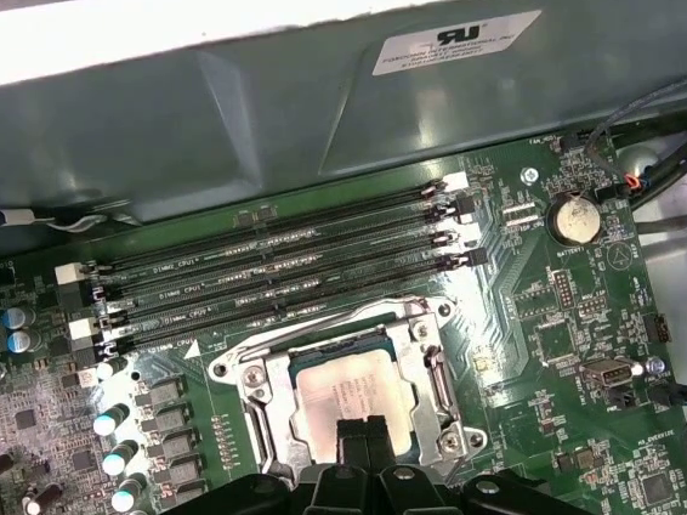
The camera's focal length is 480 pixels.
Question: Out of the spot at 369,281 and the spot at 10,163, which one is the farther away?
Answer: The spot at 369,281

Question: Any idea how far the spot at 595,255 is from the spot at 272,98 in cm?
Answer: 17.4 cm

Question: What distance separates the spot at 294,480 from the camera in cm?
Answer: 18.8 cm

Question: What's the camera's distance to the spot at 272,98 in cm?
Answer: 9.7 cm

